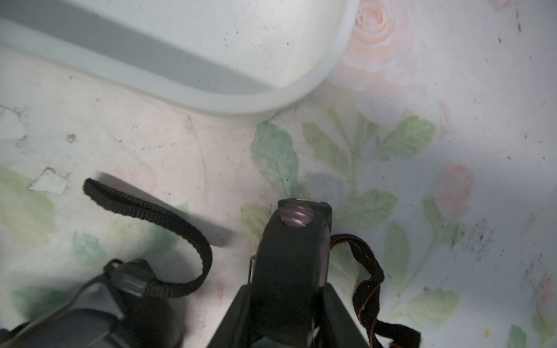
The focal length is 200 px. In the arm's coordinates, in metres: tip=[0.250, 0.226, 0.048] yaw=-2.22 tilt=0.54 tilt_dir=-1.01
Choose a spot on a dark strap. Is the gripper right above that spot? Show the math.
Dark strap: at (368, 320)
Going straight down, the gripper lands at: (282, 292)
Gap right in the image ≈ 0.068 m
Gap up in the image ≈ -0.038 m
Image right, in the arm's axes = (cos(yaw), sin(yaw)) = (cos(-2.22), sin(-2.22)) = (-0.605, -0.797)
Image up, in the arm's axes = (-sin(yaw), cos(yaw)) = (0.797, -0.605)
Move = gap right * image right + gap up * image up = 0.068 * (-0.605, -0.797) + (-0.038) * (0.797, -0.605) = (-0.071, -0.031) m
Target = tip + move = (0.250, 0.226) + (-0.071, -0.031) = (0.179, 0.195) m
Length of the move = sqrt((-0.071)^2 + (-0.031)^2) = 0.077 m
Lined up (within 0.02 m)? 0.077 >= 0.02, so no
